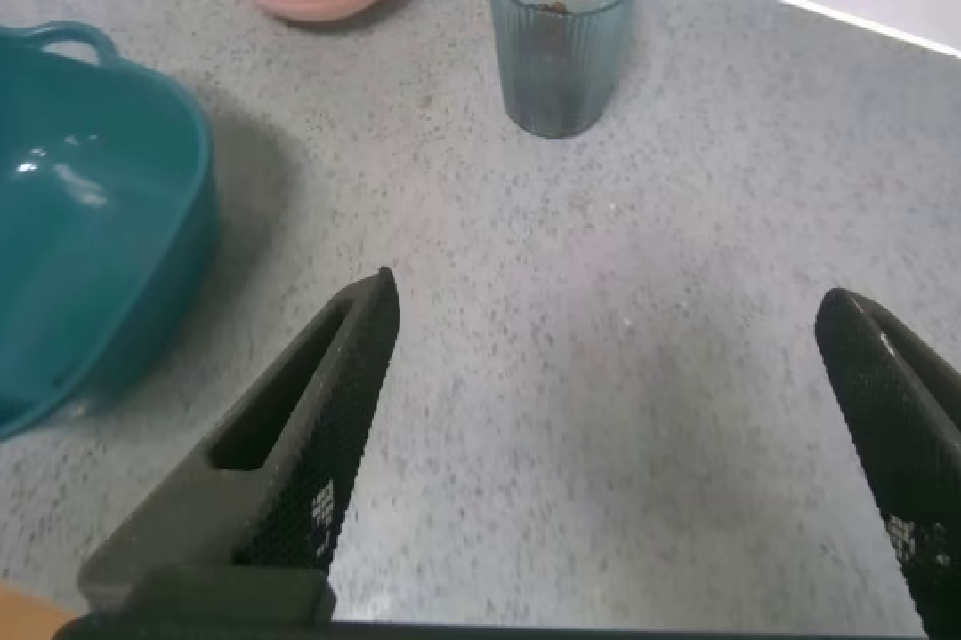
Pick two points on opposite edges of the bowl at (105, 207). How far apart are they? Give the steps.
Real size: about 19.4 cm
Opposite edges: (105, 36), (105, 404)
Size in the image = 404 - 36 = 368 px
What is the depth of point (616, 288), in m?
0.359
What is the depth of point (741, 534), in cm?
31.2
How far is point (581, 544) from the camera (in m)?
0.305
